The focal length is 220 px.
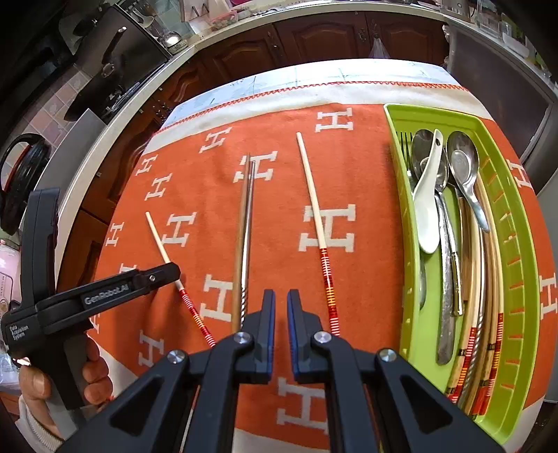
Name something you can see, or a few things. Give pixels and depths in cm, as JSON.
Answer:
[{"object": "paired chopsticks", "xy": [244, 230], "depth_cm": 20.2}, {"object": "white ceramic spoon", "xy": [427, 195], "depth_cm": 14.5}, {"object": "straight chopstick", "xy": [318, 223], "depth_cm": 17.9}, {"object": "green tray", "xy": [410, 244], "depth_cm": 11.9}]

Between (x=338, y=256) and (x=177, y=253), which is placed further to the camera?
(x=177, y=253)

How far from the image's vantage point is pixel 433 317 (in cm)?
12.1

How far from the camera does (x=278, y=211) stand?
0.201 metres

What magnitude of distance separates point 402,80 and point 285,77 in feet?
0.720

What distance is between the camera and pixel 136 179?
0.334 m

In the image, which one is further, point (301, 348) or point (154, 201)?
point (154, 201)

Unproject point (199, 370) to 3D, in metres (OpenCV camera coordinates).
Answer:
(-0.030, 0.048, 0.064)

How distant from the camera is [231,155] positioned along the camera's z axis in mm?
256

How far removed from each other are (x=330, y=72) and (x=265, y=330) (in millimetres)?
419

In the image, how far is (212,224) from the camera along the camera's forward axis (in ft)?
0.724

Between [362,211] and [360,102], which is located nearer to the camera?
[362,211]

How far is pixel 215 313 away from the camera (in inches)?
7.08

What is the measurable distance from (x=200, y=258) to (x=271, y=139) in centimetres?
16.5

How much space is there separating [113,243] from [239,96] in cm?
35.3

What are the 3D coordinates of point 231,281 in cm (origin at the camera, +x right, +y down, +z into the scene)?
(-4.4, 3.7, 18.8)

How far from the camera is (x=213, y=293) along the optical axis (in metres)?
0.188

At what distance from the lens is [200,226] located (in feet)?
0.740
